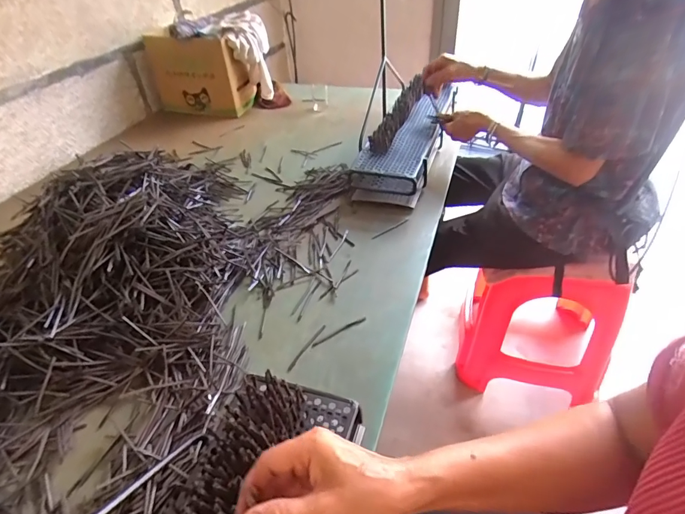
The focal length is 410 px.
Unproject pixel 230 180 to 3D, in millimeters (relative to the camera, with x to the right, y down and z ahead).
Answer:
(-293, -201, 1077)

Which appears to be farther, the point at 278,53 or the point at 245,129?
the point at 278,53

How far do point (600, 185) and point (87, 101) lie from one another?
4.591 feet

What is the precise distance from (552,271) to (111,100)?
1.407 meters

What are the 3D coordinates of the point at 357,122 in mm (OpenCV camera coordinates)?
(51, -445, 1368)

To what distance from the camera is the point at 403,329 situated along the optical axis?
66.5cm

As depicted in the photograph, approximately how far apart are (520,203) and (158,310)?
2.618 ft

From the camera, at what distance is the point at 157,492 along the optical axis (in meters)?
0.467

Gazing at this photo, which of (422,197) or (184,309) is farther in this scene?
(422,197)

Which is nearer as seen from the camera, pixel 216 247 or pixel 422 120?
pixel 216 247

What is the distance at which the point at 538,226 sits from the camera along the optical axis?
899mm

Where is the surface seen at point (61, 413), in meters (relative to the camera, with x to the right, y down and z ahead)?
(-0.388, 0.216, 0.572)

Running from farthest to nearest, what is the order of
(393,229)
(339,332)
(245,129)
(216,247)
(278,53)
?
(278,53) > (245,129) > (393,229) > (216,247) > (339,332)

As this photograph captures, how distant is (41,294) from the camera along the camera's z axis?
2.169 feet

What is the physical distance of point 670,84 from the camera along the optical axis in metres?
0.701

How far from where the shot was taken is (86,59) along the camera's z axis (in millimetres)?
1243

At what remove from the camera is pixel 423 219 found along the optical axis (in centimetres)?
90.1

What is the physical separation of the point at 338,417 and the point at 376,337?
202mm

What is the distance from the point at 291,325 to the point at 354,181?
406 mm

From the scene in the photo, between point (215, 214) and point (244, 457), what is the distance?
25.62 inches

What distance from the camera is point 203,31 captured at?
1262 mm

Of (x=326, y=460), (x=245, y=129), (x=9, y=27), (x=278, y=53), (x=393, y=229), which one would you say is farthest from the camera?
(x=278, y=53)

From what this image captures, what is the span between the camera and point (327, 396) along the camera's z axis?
18.50 inches
